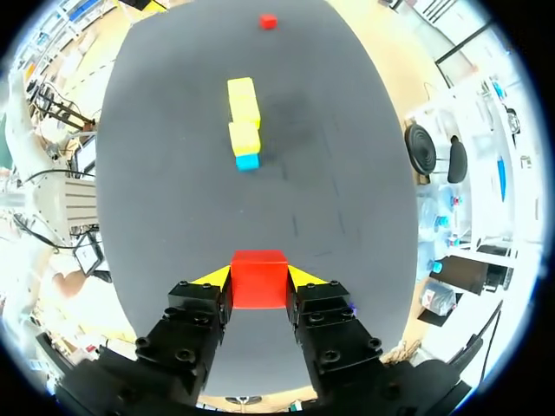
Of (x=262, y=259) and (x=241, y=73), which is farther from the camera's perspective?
(x=241, y=73)

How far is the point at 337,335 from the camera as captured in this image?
5.1cm

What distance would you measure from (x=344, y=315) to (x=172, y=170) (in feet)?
0.993

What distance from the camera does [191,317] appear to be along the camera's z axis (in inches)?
2.37

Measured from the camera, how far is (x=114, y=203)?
26.5cm

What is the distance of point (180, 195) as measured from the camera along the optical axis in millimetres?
275

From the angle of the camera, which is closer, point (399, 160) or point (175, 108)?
point (175, 108)

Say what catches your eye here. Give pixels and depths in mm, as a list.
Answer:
- held red cube (258, 289): 97 mm

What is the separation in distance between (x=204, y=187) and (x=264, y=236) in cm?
12.3

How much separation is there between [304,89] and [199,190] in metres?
0.261

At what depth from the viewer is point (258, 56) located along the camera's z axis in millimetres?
287

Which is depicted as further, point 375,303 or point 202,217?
point 375,303

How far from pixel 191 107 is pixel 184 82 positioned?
0.228 feet

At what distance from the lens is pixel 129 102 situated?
26.7 cm

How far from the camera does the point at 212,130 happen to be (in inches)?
11.02

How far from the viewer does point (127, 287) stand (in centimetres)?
26.4

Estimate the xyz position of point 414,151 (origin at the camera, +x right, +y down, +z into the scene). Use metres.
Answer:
(0.818, -0.279, 0.732)

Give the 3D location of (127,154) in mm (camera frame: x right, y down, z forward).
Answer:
(-265, -90, 268)
